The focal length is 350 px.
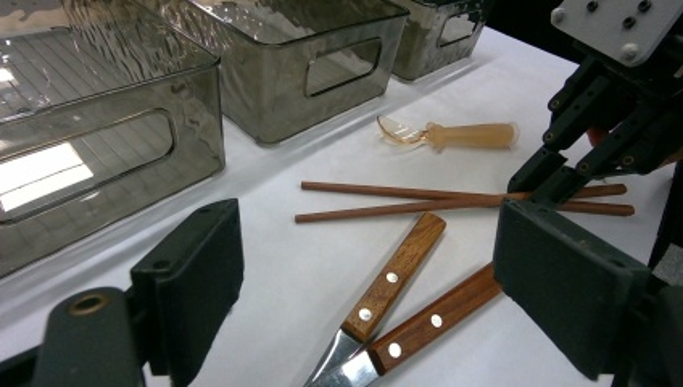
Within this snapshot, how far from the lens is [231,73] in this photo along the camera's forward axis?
0.778 ft

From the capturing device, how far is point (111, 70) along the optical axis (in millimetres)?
293

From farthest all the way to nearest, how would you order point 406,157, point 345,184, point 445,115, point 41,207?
1. point 445,115
2. point 406,157
3. point 345,184
4. point 41,207

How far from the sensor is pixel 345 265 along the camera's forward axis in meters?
0.197

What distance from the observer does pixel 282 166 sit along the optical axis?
24.5 cm

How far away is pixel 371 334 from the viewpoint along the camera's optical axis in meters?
0.163

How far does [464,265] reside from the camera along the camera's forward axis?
209mm

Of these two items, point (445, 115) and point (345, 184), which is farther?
point (445, 115)

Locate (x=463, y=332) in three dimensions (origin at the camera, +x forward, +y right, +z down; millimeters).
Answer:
(178, 62, 71)

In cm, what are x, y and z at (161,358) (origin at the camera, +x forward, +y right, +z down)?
(6.7, -3.4, 3.2)

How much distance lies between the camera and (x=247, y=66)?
221mm

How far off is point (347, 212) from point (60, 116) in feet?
0.485

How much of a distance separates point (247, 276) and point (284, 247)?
1.05 inches

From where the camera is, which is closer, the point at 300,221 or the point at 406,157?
the point at 300,221

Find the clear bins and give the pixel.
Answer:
(121, 97)

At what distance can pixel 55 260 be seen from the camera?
0.171 meters

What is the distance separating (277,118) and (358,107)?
3.75 inches

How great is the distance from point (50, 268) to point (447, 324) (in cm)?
19.3
